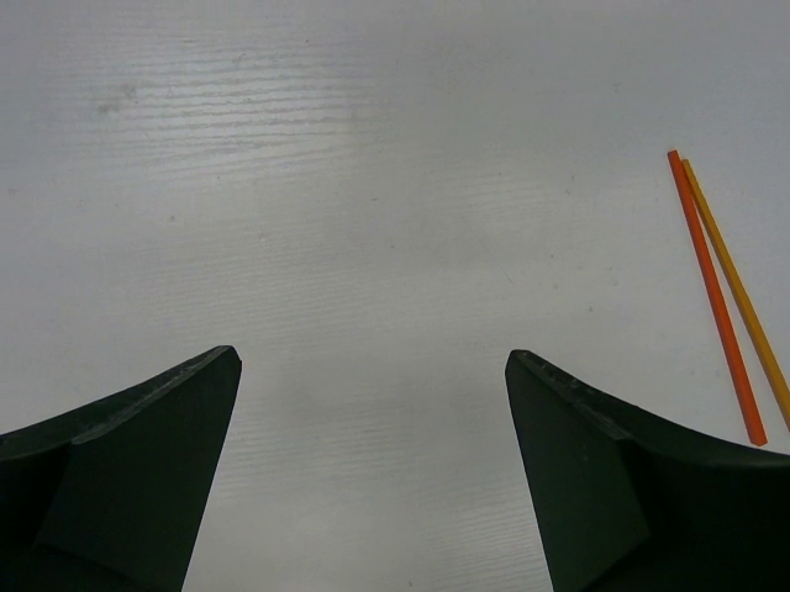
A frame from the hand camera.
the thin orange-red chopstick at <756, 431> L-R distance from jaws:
9 inches to the right
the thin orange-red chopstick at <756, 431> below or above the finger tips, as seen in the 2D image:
below
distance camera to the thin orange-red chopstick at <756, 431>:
11 inches
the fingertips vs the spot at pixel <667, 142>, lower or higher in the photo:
lower
